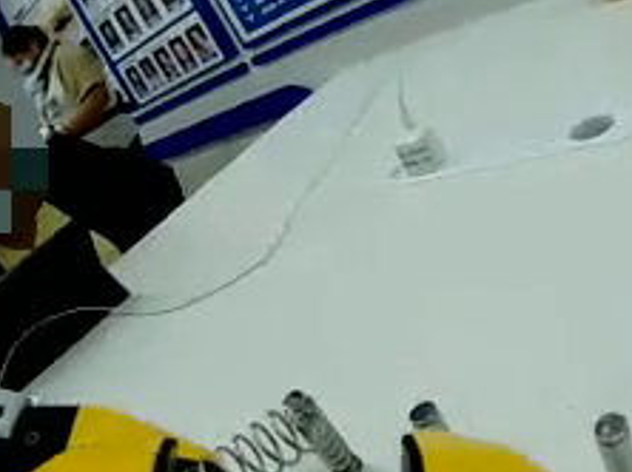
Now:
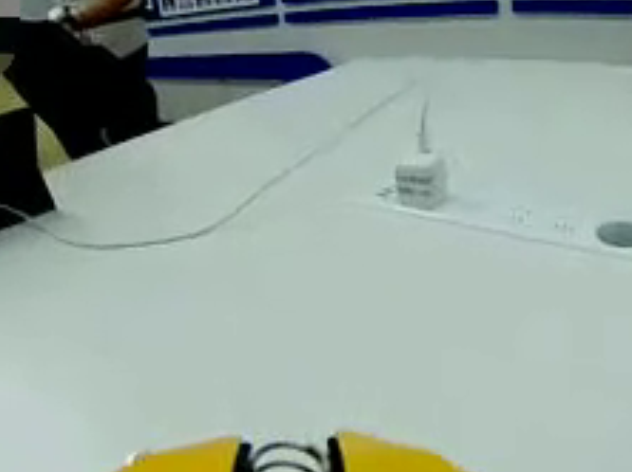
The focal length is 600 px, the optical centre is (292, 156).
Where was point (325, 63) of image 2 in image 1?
[306, 90]
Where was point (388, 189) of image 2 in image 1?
[396, 168]
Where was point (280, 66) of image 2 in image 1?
[267, 107]
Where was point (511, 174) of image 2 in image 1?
[490, 120]
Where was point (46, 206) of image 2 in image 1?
[122, 295]
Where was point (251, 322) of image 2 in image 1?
[327, 306]
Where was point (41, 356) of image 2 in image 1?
[173, 397]
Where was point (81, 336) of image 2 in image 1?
[198, 371]
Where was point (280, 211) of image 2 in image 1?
[316, 221]
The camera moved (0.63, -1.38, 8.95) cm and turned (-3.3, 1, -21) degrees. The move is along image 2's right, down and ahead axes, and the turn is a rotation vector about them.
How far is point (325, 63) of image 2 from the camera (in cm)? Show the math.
In image 1: (306, 90)
Lens distortion: small
With the camera's turn undone = (306, 90) rotated by (3.3, -1, 21) degrees = (325, 63)
Disparity in x = 325 - 325 = 0 px, too small to triangulate
Depth ~ 296.5 cm
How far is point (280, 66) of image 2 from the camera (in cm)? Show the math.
In image 1: (267, 107)
Lens distortion: small
With the camera's turn undone = (267, 107) rotated by (3.3, -1, 21) degrees = (282, 65)
Disparity in x = 282 - 280 = 2 px, too small to triangulate
Depth ~ 320.4 cm
